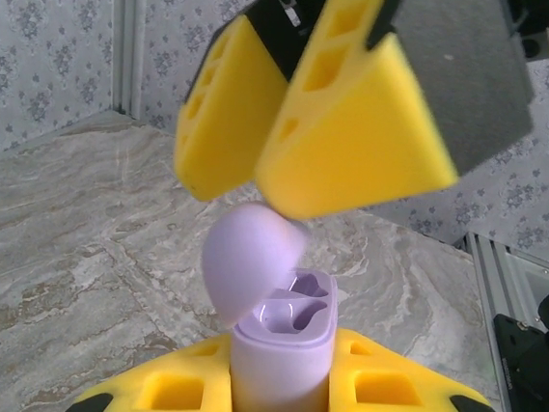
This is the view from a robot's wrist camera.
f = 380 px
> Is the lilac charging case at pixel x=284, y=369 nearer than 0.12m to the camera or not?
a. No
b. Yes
b.
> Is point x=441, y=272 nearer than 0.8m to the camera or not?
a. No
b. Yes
b.
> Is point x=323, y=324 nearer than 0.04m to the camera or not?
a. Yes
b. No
b.
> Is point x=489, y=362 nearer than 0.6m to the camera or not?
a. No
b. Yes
b.
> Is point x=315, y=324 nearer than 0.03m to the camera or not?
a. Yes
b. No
b.
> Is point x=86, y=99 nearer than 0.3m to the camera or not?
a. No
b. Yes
a.
